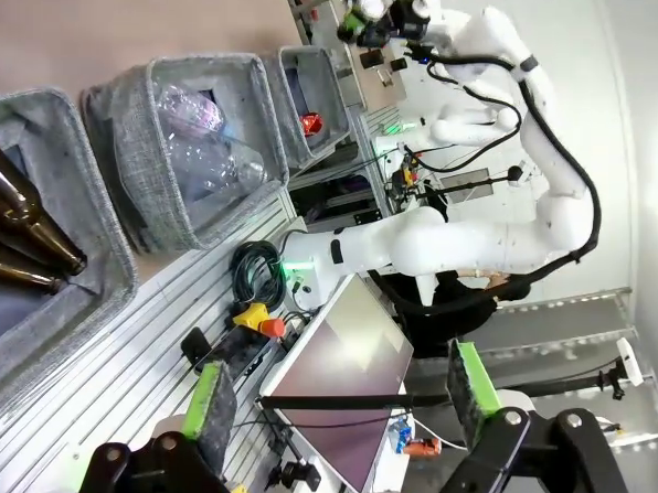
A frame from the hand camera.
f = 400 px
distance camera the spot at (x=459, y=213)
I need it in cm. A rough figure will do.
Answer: 358
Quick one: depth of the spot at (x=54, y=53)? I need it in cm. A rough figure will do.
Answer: 35
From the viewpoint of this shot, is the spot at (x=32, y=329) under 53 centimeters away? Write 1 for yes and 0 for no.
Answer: 1
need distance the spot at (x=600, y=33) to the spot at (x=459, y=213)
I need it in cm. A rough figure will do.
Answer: 213
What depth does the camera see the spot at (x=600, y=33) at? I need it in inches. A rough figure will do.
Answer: 95
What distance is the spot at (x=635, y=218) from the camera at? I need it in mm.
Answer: 2918
